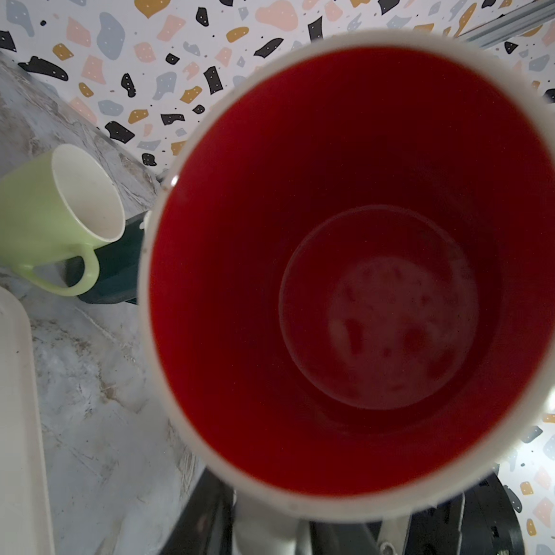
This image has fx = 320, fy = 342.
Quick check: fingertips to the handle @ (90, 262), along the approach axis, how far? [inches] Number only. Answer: 7.3
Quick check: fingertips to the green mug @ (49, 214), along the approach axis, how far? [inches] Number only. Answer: 7.1
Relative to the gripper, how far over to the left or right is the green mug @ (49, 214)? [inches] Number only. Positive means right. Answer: -6.9
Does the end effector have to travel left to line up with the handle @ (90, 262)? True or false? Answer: True
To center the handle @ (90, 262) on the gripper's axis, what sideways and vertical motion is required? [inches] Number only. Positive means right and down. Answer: (-6.1, 0.8)
